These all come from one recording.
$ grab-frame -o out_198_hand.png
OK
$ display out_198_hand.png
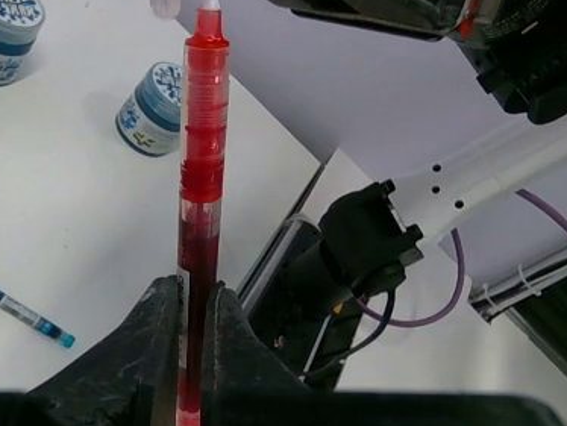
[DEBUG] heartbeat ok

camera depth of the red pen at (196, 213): 129 mm.
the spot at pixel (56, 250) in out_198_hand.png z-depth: 454 mm.
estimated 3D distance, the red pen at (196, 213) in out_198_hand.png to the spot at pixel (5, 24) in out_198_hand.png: 417 mm.
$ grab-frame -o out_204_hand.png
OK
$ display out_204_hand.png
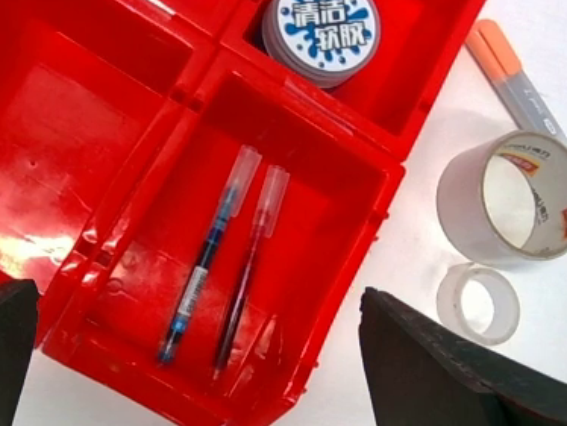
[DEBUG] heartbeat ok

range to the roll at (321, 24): 331 mm.
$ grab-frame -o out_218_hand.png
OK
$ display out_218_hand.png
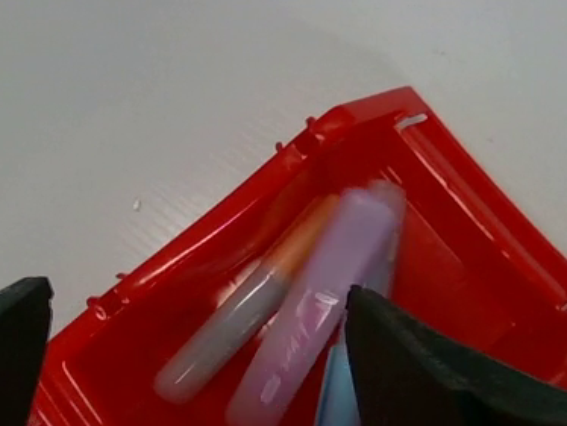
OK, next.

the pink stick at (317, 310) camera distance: 244 mm.
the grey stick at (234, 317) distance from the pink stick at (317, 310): 39 mm.
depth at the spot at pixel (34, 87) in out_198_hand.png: 537 mm.
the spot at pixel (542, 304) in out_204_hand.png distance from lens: 437 mm.
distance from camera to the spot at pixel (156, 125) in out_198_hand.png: 559 mm.
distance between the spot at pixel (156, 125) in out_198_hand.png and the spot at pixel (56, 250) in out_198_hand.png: 165 mm.
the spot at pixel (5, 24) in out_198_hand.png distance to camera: 460 mm.
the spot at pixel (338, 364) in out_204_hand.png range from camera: 382 mm.
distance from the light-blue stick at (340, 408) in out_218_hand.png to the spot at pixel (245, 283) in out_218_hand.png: 66 mm.
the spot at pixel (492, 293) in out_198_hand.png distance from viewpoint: 844 mm.
